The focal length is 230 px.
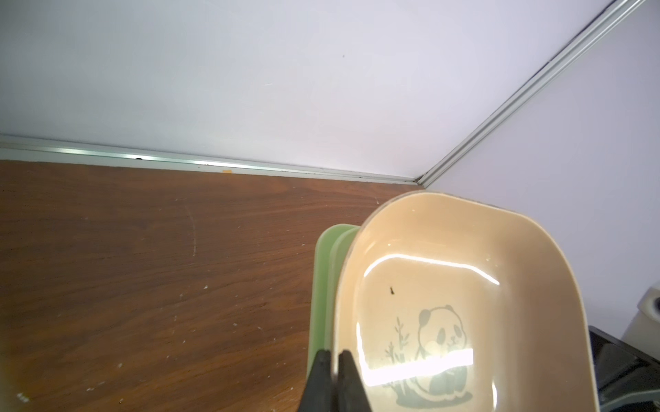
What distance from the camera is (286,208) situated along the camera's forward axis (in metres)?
0.40

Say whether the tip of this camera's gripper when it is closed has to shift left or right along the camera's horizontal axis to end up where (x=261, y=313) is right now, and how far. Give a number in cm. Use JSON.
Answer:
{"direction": "left", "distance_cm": 8.4}

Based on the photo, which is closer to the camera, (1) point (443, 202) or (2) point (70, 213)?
(1) point (443, 202)

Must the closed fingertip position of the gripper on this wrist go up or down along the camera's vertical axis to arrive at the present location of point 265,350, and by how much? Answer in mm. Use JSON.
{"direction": "down", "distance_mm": 84}

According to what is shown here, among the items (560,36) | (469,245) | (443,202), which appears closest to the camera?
(443,202)

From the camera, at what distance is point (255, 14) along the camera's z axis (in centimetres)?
24.6

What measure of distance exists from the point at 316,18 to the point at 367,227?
0.931 ft

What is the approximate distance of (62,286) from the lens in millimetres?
203

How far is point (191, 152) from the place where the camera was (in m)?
0.35

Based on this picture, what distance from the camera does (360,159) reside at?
0.55m

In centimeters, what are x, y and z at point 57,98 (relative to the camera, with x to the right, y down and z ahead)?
(-27.4, -11.9, 23.2)

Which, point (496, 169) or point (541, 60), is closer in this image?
point (541, 60)

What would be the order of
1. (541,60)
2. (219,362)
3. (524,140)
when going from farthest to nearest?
(524,140), (541,60), (219,362)

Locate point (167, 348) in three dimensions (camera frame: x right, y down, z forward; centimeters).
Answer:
(-15.4, 11.0, 21.8)

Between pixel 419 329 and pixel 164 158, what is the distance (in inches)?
14.55

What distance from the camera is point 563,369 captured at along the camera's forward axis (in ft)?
0.41

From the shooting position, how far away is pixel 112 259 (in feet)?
0.76

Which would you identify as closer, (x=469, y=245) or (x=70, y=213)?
(x=469, y=245)

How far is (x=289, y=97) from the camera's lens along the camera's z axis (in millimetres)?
342

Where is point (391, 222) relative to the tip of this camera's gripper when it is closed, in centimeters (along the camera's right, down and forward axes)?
(3.1, -5.1, 2.5)

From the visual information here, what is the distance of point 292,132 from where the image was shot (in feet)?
1.31

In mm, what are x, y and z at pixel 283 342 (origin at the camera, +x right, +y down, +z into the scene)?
(-56, 133, 279)

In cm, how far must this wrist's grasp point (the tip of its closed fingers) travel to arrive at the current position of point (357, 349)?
2.4

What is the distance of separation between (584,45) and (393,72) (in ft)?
1.56

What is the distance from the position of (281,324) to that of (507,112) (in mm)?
718

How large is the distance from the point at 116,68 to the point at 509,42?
601 mm

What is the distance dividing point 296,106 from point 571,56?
629 millimetres
